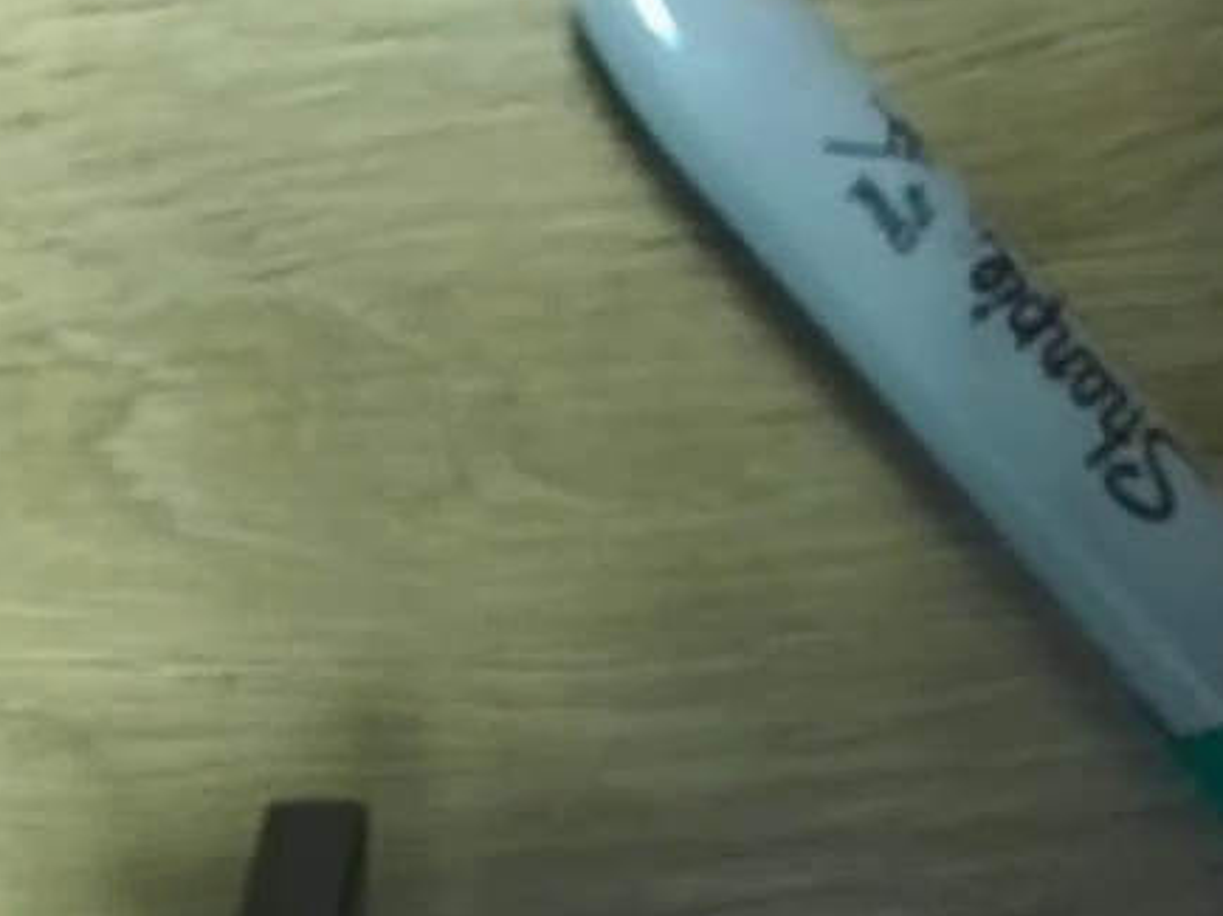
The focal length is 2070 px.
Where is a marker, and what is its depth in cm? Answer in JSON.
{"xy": [970, 359], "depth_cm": 17.8}
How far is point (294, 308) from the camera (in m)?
0.194
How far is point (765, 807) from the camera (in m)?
0.217
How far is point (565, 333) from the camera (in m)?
0.195
